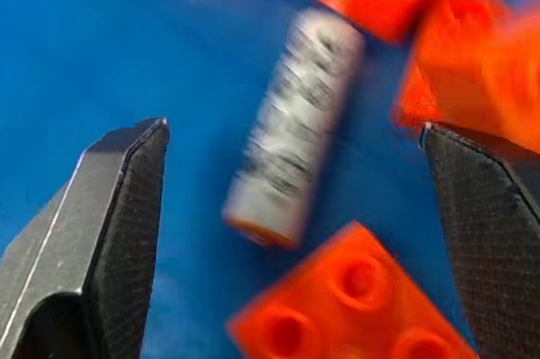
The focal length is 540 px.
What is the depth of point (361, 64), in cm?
13.2
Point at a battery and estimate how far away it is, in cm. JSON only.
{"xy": [297, 119], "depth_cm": 11.7}
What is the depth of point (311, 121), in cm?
11.7
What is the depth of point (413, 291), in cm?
9.6
